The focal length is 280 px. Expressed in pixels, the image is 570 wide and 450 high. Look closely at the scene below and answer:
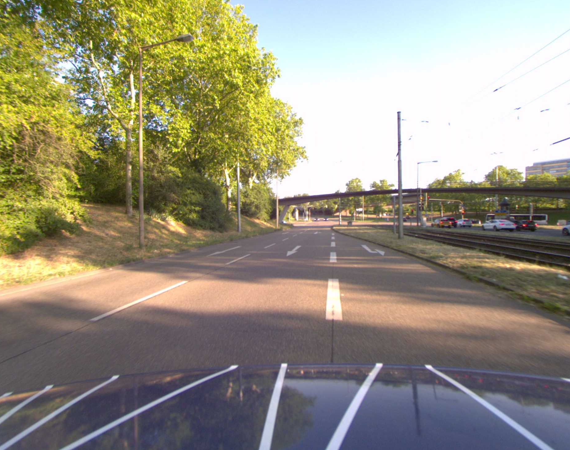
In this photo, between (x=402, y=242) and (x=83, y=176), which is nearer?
(x=402, y=242)

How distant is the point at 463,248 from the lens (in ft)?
45.9

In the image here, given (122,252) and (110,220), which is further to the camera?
(110,220)

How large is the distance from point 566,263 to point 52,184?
19955 millimetres

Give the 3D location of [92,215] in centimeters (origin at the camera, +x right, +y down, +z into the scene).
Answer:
(-1157, -56, 1687)

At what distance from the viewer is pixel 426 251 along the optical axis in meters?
12.2

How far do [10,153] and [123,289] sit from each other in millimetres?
6200

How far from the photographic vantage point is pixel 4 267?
8.98 metres

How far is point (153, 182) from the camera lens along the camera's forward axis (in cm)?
2181

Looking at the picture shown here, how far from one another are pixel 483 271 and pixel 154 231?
1804 centimetres

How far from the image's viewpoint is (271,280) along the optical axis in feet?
25.9

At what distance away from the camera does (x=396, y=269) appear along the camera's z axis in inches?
362

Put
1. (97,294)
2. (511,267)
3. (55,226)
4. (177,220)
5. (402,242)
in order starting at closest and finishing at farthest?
(97,294)
(511,267)
(55,226)
(402,242)
(177,220)

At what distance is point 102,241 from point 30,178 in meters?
4.04

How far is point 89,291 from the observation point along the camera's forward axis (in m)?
7.35

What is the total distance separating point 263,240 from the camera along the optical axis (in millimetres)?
23106

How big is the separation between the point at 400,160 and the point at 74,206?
58.7ft

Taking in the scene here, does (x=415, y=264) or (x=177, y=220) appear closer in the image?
(x=415, y=264)

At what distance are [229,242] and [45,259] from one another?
12.0 m

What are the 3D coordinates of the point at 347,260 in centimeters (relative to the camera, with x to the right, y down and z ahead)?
(257, 145, 1147)

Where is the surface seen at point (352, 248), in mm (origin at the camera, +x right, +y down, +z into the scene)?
(3782, 1338, 15855)

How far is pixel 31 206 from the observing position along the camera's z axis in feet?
37.3

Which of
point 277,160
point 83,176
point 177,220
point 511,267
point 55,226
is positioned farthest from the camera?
point 277,160
